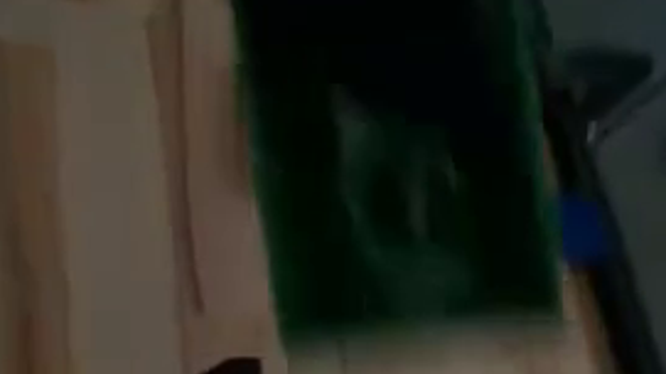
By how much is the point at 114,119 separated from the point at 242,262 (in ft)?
0.276

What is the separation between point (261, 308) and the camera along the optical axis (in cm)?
35.4

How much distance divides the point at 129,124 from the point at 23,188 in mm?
58

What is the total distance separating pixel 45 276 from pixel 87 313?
2.1 cm

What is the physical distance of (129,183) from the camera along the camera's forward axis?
0.356 meters

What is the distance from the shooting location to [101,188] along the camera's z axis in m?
0.349

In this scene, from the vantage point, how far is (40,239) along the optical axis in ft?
1.067

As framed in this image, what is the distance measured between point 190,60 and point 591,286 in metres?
0.259

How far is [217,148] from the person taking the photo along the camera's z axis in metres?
0.387

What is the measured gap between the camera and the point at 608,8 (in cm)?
225.0

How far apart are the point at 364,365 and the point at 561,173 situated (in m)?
0.198

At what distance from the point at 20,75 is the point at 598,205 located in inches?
12.50

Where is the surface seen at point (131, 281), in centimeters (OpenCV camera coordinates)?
(-8.1, 3.9, 33.3)

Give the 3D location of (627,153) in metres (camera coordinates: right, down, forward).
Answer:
(0.746, -0.084, 1.969)

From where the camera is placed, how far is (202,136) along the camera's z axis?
0.386m

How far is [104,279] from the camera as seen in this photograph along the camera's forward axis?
0.329m

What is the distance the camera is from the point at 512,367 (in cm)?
40.5

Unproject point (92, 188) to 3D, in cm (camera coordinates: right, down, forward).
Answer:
(-10.0, 0.1, 34.7)
